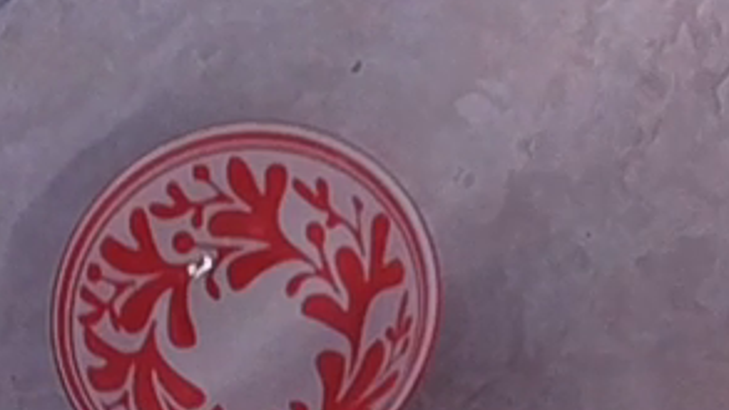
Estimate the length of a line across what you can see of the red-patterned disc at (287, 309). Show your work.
Physical size: about 11.5 cm
Endpoints: (53, 309), (439, 309)
Size in pixels = 439 - 53 = 386 px
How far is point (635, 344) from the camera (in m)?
0.299
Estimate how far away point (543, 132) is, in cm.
33.1
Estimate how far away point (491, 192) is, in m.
0.322
